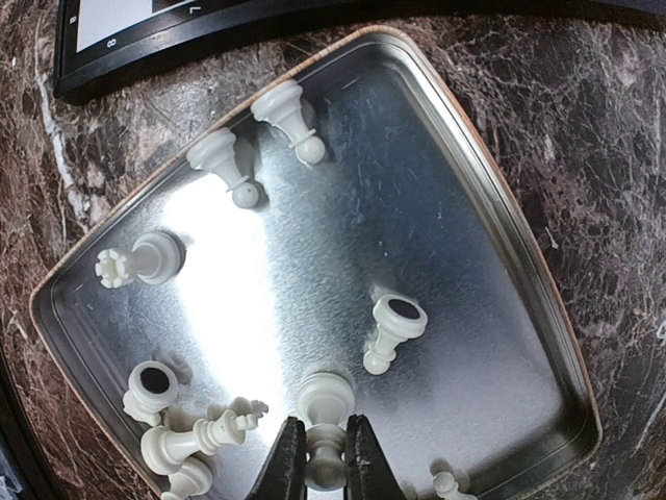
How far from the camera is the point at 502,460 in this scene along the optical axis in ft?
0.36

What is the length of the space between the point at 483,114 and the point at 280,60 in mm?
66

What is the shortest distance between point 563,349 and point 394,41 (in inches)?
4.44

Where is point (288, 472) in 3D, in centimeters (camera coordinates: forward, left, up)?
(6.4, 0.7, -4.6)

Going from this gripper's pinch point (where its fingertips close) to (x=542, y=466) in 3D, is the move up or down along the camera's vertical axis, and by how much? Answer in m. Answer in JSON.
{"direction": "down", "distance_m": 0.033}

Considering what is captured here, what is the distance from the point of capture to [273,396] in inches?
4.53

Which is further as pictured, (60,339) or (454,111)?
(60,339)

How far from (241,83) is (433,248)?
0.260 feet

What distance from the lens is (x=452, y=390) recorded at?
0.11m

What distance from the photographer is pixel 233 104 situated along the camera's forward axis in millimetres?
105

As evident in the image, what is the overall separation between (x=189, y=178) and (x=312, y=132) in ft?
0.14

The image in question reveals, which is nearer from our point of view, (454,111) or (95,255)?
(454,111)

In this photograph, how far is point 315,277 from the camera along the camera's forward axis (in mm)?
108

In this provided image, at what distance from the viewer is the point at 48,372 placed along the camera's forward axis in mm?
128

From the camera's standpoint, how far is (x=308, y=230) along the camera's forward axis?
0.350 feet

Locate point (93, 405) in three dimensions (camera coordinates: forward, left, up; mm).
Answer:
(113, 92, -62)

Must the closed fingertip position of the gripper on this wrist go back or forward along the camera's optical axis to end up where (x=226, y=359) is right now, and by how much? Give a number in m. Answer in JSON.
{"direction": "forward", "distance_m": 0.021}

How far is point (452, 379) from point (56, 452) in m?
0.20

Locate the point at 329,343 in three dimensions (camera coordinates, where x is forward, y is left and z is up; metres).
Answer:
(0.111, -0.002, -0.029)

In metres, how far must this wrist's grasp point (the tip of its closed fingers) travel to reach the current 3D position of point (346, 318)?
0.04

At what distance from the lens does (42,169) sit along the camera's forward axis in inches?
4.54

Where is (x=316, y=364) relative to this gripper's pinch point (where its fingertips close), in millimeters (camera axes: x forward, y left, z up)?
(18, 2, 15)

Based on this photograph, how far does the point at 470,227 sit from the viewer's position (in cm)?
10.2

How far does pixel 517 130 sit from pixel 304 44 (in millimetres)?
73
